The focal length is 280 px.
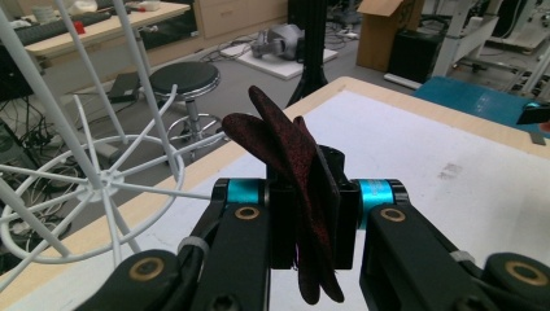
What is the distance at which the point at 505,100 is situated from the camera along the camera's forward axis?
1484mm

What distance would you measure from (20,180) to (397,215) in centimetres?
172.6

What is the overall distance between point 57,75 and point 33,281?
59.14 inches

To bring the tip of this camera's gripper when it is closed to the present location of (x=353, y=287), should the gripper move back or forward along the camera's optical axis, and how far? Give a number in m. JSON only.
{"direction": "forward", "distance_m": 0.212}

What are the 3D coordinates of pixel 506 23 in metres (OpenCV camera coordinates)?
(2.015, -1.147, 2.435)

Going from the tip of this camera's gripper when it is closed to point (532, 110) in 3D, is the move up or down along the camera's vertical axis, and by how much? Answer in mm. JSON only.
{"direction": "up", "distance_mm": 63}

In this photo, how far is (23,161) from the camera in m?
1.314

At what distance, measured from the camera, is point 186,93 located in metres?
1.148

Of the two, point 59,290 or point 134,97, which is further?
point 134,97

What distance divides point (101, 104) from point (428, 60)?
91.10 inches

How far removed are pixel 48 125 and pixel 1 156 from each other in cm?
52.0

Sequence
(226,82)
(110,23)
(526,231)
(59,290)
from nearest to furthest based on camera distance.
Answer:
(59,290) → (526,231) → (110,23) → (226,82)

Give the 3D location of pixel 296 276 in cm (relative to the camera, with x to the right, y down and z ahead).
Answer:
(2.5, 14.6, 33.7)

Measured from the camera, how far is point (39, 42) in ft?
3.513

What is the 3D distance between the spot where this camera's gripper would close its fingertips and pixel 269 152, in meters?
0.025

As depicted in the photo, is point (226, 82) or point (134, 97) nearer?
point (134, 97)

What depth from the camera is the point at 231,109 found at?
1.911 m

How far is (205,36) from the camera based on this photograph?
8.865 ft

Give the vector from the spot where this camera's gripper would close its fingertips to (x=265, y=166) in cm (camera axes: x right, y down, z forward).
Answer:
(-2.7, 1.2, 37.5)

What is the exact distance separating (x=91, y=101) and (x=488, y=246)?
2.359 metres

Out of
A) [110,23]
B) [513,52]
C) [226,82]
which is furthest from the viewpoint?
[513,52]

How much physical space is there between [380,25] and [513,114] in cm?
113.7

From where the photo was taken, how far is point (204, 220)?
0.260 ft

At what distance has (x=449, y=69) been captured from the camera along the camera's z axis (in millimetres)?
1886

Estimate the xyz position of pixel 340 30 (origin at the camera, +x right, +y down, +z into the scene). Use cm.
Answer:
(72.9, -139.9, 313.5)

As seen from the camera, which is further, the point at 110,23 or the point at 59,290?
the point at 110,23

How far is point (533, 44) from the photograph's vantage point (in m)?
2.424
